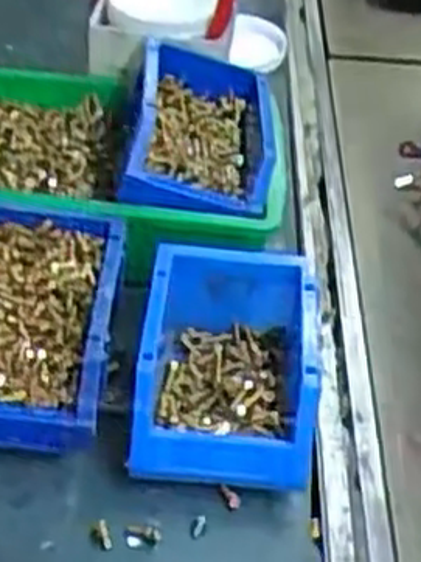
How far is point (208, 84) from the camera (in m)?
0.743
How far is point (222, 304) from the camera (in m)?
0.625
